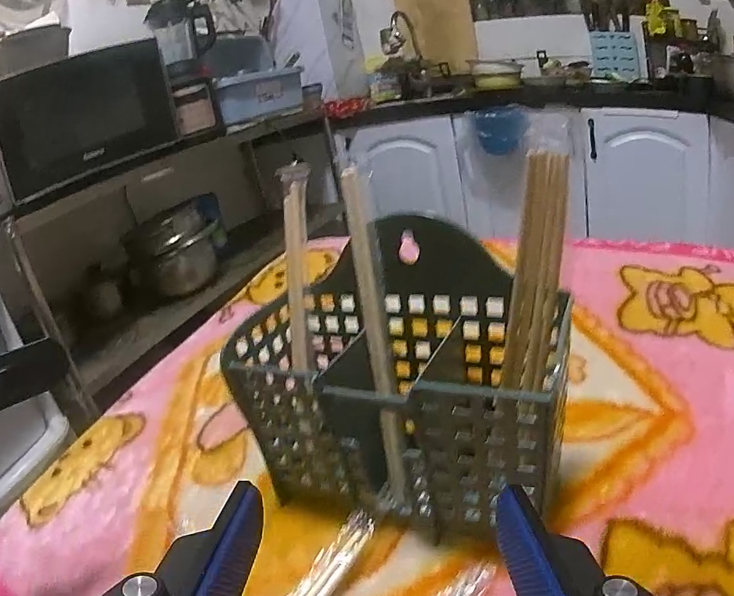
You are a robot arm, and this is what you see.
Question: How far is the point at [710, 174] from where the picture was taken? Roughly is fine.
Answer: 117 centimeters

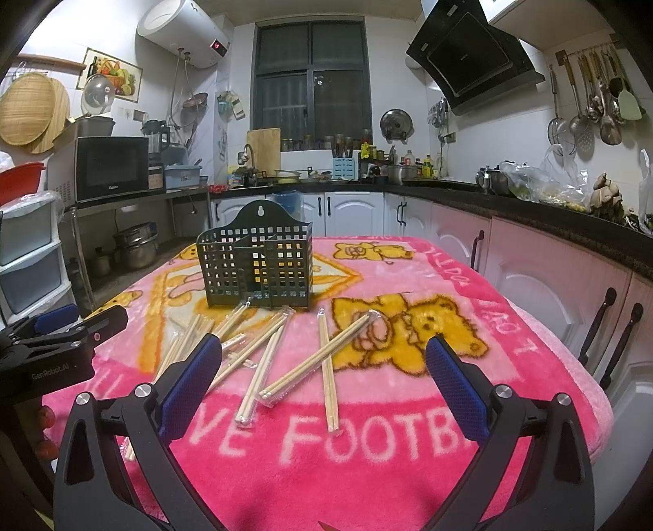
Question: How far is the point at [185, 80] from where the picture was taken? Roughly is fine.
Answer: 145 centimeters

